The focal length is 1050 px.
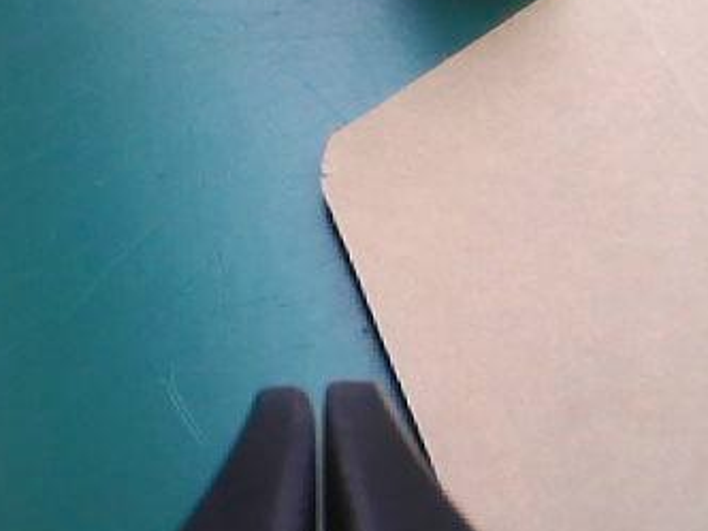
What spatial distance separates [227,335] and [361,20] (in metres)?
0.100

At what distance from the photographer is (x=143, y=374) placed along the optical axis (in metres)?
0.249

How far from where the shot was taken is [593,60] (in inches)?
11.36

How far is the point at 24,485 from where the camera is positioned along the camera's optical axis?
238 mm

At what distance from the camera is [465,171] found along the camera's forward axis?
27.4cm

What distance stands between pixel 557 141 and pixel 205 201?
93 millimetres

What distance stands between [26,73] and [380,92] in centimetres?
9.7

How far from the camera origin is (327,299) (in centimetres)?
25.8

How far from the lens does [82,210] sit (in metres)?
0.266

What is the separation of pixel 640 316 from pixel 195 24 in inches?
5.60

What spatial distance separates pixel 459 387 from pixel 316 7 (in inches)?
4.58

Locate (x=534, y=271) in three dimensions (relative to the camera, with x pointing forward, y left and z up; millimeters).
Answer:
(262, -44, -1)

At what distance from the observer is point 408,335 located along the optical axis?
0.255m

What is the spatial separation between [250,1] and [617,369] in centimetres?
14.1

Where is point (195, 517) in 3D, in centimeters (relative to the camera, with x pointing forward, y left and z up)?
(9.0, 1.3, -2.1)

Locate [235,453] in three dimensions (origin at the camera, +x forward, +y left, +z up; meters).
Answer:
(0.101, 0.011, -0.018)

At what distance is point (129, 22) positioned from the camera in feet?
0.955

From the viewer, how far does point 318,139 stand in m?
0.276
